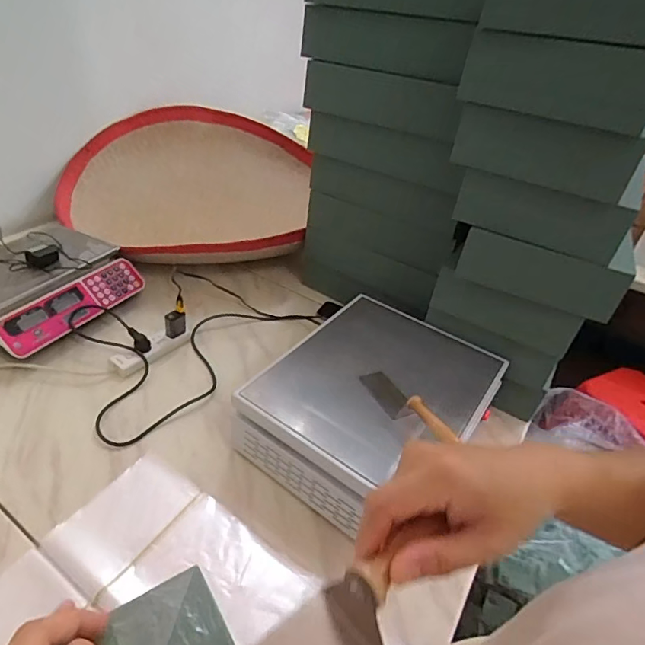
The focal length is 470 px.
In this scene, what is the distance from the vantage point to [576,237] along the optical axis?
72.9 cm

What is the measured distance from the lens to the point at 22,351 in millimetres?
825

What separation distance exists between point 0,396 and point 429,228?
0.882 meters

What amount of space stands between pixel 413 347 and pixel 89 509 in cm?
60.9

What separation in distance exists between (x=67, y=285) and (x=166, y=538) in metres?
0.560

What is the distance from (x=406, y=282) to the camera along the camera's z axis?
3.544 feet

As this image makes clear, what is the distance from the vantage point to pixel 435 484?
26.1 cm

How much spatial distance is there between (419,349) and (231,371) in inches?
14.53

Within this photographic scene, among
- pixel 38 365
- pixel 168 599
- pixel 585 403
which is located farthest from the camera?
pixel 585 403

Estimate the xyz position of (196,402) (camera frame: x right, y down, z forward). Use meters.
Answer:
(-0.236, 0.147, 0.846)

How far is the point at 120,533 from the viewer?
64.5 centimetres

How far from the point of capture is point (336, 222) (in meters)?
1.083

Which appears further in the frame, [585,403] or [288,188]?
[288,188]

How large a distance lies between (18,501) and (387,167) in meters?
0.849

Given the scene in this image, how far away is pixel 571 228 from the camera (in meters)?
0.726

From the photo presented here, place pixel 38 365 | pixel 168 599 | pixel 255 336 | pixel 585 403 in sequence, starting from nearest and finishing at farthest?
1. pixel 168 599
2. pixel 38 365
3. pixel 255 336
4. pixel 585 403

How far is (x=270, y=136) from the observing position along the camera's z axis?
158.6 cm

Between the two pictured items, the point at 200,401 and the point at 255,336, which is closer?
the point at 200,401

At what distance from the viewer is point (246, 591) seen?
2.066 ft

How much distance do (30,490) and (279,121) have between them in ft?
4.878

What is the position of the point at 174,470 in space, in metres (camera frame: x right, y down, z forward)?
(-0.246, 0.244, 0.754)

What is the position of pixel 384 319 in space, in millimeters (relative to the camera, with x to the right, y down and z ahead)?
(118, -7, 943)

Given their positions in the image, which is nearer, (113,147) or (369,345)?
(369,345)
